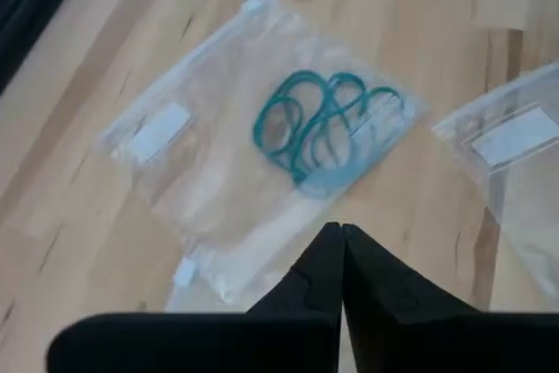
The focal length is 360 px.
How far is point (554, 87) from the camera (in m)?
0.21
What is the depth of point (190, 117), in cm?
23.9
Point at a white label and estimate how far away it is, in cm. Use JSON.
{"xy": [531, 128], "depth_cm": 20.6}
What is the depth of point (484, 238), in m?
0.19
